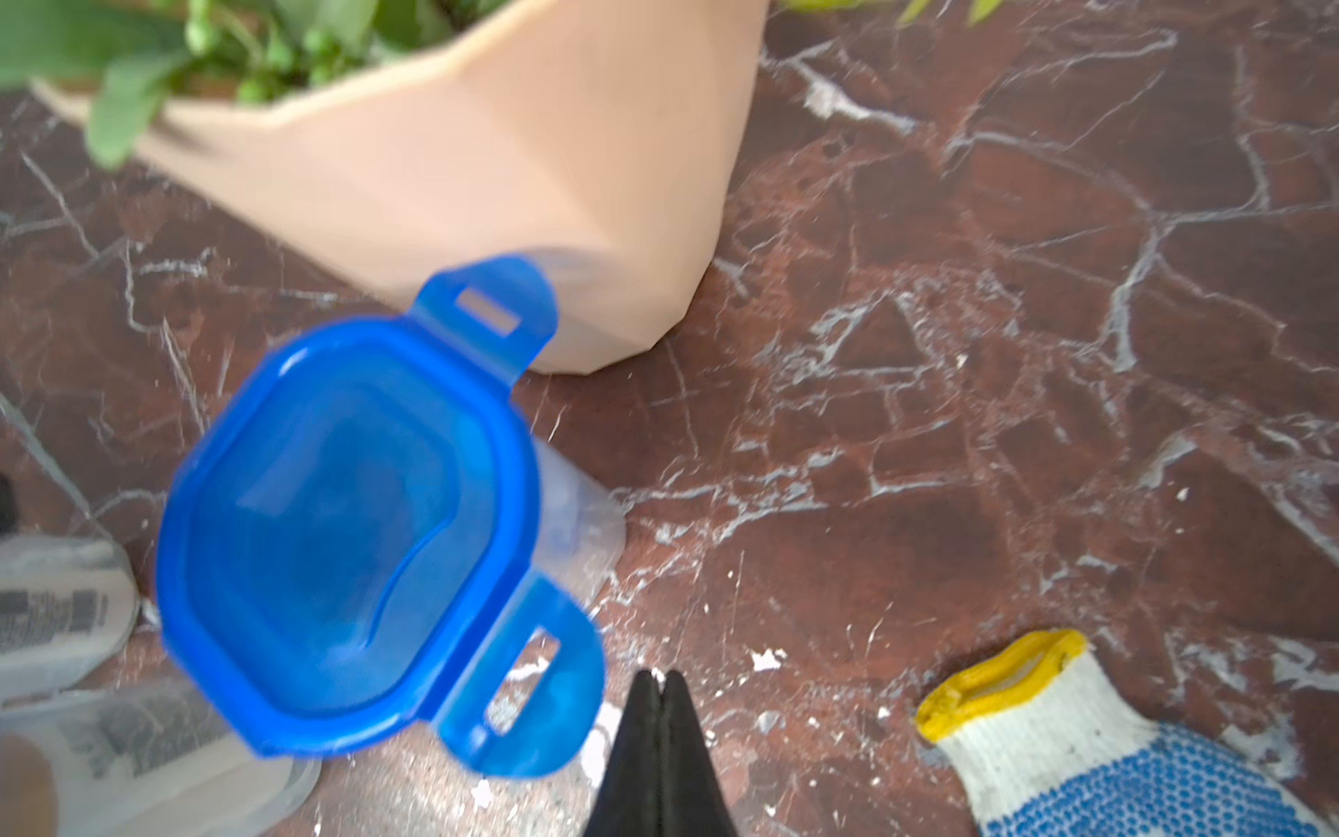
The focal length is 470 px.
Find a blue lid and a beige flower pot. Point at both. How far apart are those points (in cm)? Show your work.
Blue lid: pixel (356, 602), depth ≈ 10.2 cm
Beige flower pot: pixel (546, 141), depth ≈ 9.8 cm
Difference in the image plane ≈ 10.1 cm
Depth difference = 10.2 - 9.8 = 0.4 cm
Distance = √(difference in the image plane² + depth difference²) = √(10.1² + 0.4²) = 10.1 cm
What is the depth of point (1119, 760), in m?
0.183
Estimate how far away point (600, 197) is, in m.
0.123
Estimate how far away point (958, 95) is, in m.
0.271
